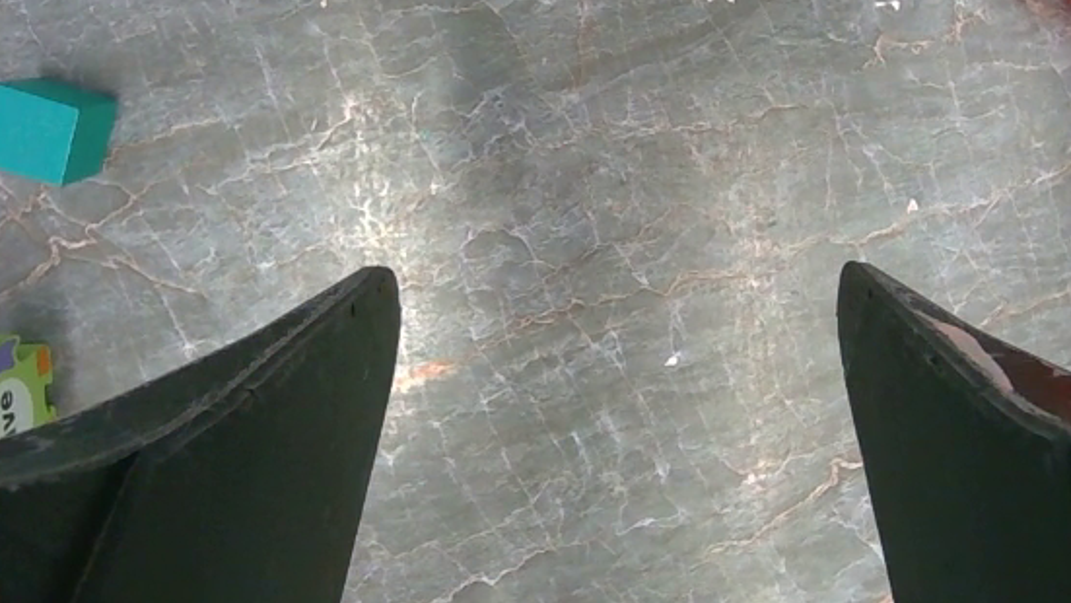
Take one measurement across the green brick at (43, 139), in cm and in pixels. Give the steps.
Physical size ≈ 3.1 cm
Endpoints: (34, 179), (58, 81)
Size in the image = sqrt((58 - 34)^2 + (179 - 81)^2) = 101 px
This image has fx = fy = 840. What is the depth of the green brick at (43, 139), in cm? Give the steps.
Depth = focal length * physical size / size in the image = 840 * 3.1 / 101 = 25.8 cm
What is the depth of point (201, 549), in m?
0.078
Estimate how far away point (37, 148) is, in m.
0.247
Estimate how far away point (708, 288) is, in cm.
30.8
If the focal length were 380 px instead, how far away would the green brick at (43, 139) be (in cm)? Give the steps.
Depth = focal length * physical size / size in the image = 380 * 3.1 / 101 = 11.7 cm
